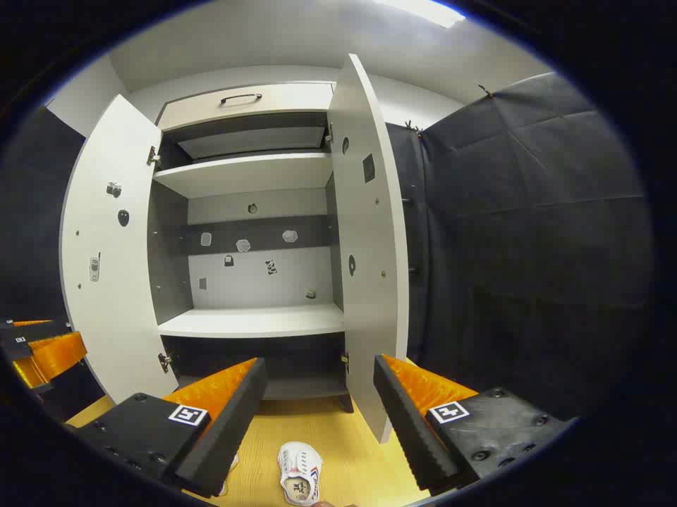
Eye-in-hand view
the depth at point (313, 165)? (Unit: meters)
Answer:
Estimated at 0.543 m.
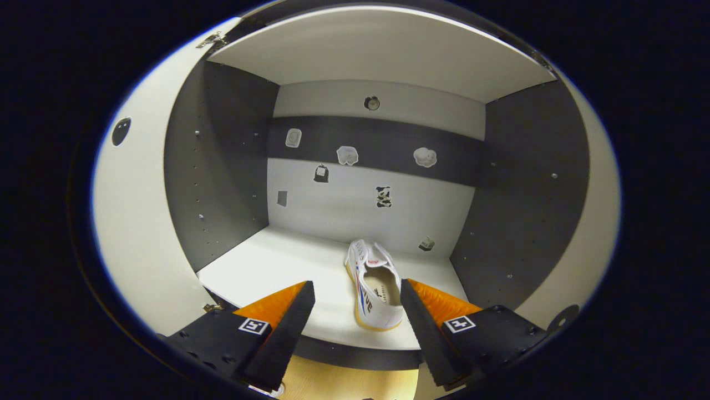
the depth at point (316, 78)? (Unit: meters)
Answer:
Estimated at 0.289 m.
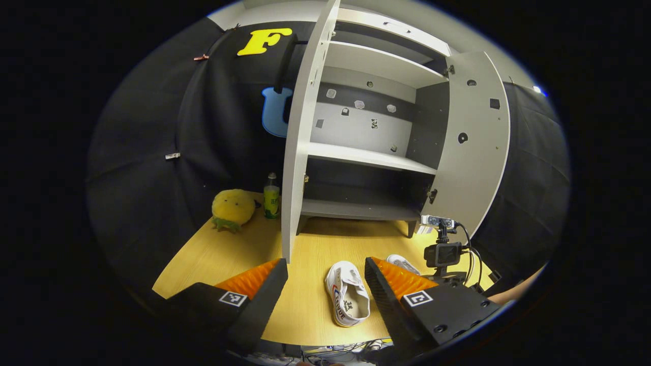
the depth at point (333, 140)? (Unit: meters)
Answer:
Estimated at 0.699 m.
